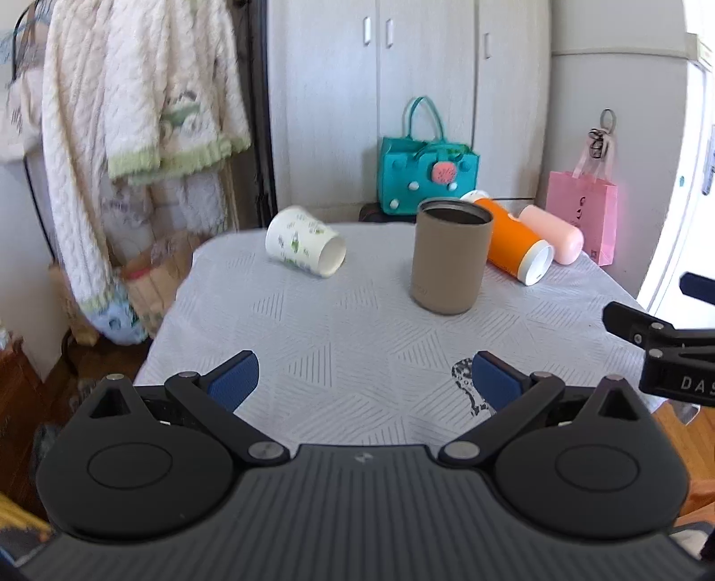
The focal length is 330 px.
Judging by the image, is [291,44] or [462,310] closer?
[462,310]

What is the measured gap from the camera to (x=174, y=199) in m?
1.103

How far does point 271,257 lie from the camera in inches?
16.25

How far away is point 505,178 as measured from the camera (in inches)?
46.04

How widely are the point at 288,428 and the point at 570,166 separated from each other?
4.144 feet

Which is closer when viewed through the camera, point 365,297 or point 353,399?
point 353,399

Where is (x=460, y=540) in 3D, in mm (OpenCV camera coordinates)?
(15, 40, 36)

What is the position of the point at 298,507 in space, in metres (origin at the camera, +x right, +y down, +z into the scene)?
(-0.010, 0.038, 0.044)

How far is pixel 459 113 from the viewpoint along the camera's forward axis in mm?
1013

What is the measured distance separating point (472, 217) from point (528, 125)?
3.493ft

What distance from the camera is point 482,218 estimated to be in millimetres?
308

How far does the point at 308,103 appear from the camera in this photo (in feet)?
3.016

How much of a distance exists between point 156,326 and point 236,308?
77.6 centimetres

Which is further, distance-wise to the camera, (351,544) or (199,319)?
(199,319)

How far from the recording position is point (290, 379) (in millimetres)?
258

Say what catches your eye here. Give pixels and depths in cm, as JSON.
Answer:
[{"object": "white paper cup", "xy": [306, 242], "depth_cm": 37.0}, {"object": "table", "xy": [358, 340], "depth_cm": 30.2}]

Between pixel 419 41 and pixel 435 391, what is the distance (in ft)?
3.447

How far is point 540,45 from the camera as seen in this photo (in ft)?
2.955
